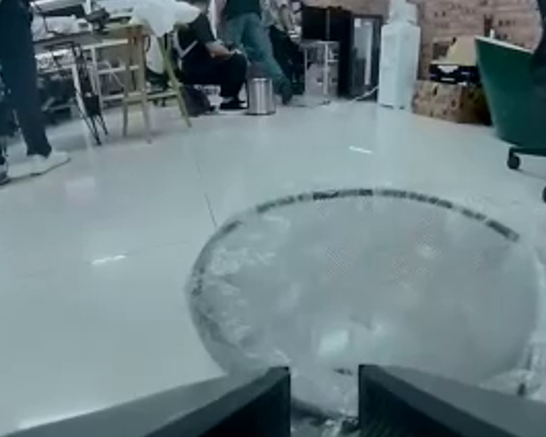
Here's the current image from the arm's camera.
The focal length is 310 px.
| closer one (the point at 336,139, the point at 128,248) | point at 128,248 |
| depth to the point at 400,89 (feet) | 9.0 |
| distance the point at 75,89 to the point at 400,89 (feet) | 12.8 |
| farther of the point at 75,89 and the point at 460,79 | point at 75,89 |
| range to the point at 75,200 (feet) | 3.6 |
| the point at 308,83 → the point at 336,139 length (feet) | 10.4 |
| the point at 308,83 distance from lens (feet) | 14.4 |
